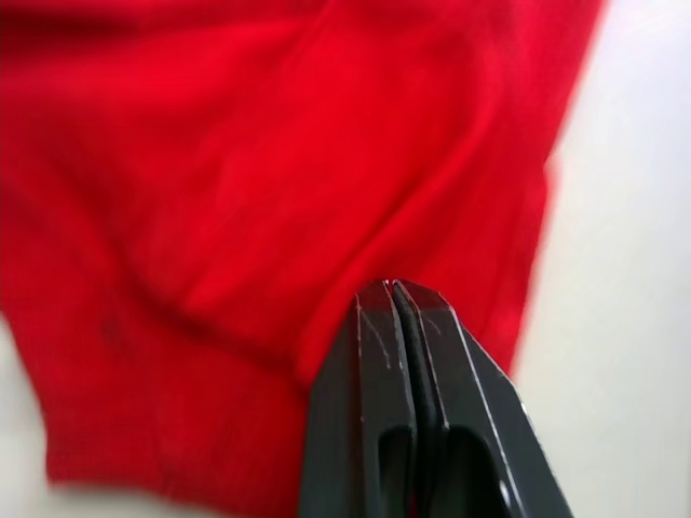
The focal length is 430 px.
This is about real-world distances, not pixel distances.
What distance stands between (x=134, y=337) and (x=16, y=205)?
47 millimetres

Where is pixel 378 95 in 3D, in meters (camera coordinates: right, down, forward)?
(0.010, -0.048, 0.125)

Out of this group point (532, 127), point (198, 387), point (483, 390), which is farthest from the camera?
point (532, 127)

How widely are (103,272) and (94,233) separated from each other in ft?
0.035

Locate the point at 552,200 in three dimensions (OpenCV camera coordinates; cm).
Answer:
(6.2, -1.7, 12.7)

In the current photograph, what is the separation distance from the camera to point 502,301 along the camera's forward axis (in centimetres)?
10.5

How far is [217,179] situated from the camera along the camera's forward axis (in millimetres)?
106

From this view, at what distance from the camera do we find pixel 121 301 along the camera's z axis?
3.73 inches

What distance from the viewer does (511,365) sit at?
104 mm

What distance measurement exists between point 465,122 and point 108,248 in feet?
0.325

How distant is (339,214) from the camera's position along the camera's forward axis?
10.5cm

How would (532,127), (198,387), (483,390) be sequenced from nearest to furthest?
(483,390)
(198,387)
(532,127)

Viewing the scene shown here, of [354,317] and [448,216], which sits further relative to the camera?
[448,216]

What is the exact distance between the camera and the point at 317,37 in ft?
0.434

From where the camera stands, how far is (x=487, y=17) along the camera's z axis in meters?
0.138

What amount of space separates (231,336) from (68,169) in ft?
0.209

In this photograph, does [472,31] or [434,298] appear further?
[472,31]

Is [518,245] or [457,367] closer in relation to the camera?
[457,367]

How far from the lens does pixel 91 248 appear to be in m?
0.100

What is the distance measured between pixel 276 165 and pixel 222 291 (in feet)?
0.122

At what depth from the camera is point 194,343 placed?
90 mm

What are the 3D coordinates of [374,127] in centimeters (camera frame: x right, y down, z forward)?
(0.8, -3.7, 12.0)

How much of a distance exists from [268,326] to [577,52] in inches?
5.60
